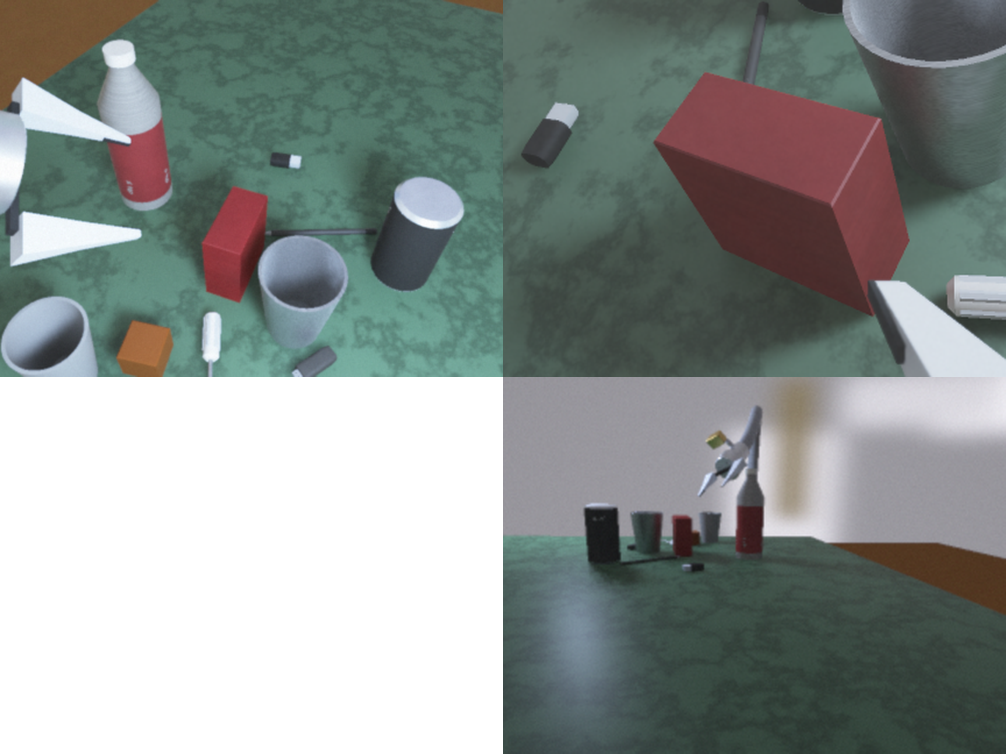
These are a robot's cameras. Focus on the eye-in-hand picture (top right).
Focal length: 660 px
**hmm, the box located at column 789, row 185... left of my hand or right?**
Hmm, right.

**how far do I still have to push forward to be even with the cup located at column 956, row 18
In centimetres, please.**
It's 17.4 centimetres.

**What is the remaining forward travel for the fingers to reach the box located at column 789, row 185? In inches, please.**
3.3 inches or so.

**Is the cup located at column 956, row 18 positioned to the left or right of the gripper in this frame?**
Pretty sure it's right.

